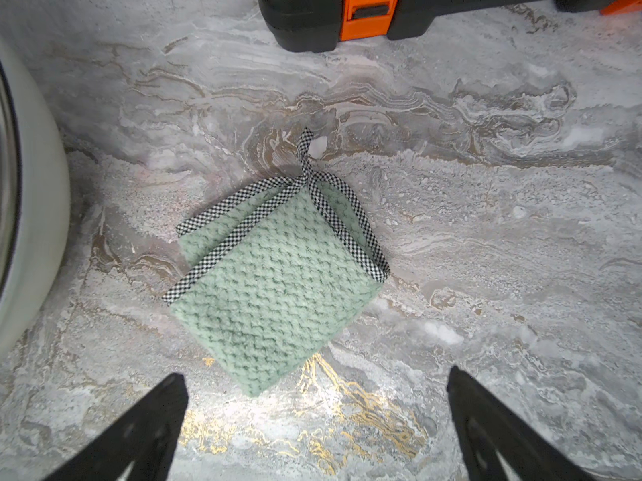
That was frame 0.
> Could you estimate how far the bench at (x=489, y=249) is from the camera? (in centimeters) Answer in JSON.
{"result_cm": 22.6}
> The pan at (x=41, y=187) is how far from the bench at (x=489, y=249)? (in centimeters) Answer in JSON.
{"result_cm": 31.9}
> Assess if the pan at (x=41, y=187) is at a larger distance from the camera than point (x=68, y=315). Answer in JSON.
{"result": false}
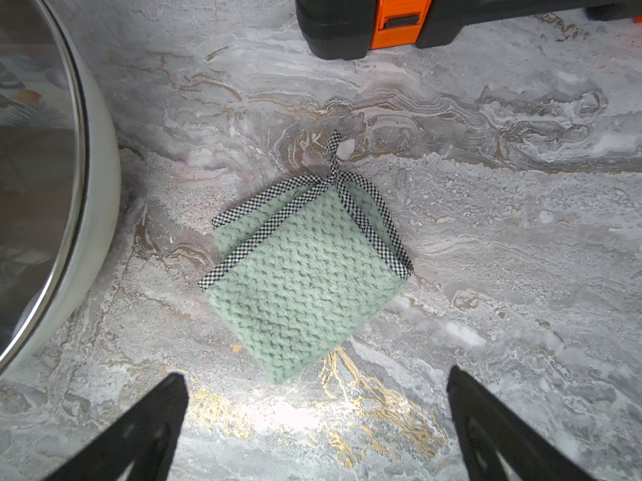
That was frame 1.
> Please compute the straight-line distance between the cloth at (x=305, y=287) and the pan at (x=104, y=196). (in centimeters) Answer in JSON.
{"result_cm": 15.5}
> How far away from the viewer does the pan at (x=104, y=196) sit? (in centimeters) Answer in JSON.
{"result_cm": 18.6}
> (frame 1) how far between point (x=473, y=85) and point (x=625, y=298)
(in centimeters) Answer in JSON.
{"result_cm": 20.6}
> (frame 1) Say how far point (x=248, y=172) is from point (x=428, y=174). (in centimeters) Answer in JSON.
{"result_cm": 15.8}
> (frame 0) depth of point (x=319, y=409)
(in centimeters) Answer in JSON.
{"result_cm": 22.0}
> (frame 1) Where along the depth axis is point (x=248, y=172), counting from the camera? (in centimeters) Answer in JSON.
{"result_cm": 24.1}
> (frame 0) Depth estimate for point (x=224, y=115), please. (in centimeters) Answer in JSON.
{"result_cm": 22.8}
